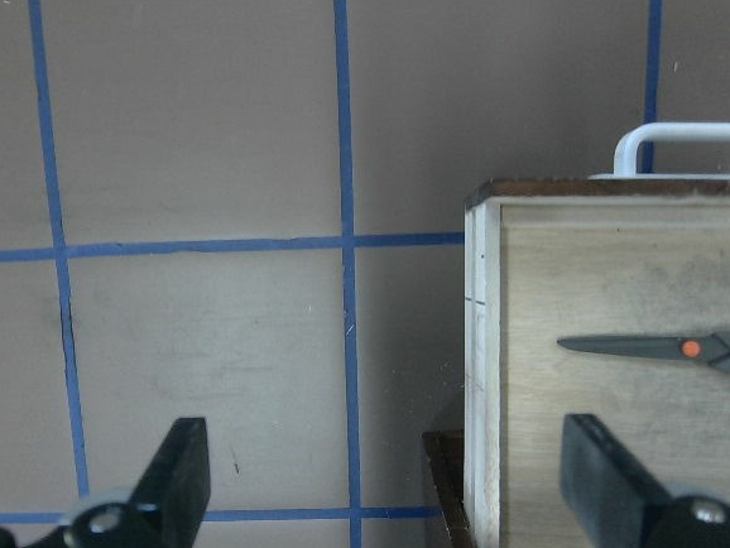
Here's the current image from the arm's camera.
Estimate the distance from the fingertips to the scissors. 30.4 cm
